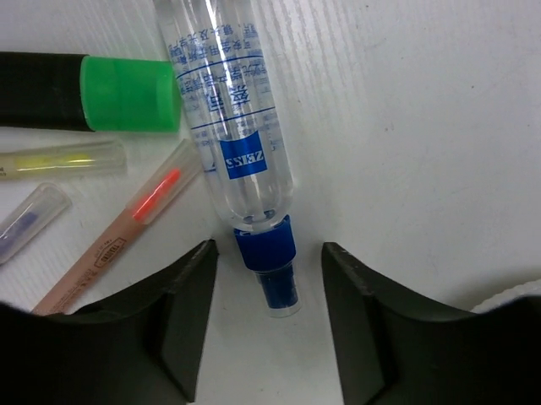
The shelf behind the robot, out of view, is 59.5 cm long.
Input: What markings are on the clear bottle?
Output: It has blue printed text and lines, with a blue ZEISS label that appears upside down.
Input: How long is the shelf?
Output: 59.5 cm
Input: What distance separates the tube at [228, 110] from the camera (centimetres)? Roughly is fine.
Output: 11 cm
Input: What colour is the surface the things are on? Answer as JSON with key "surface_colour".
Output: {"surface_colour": "white"}
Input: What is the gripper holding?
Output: Nothing, its fingers are open
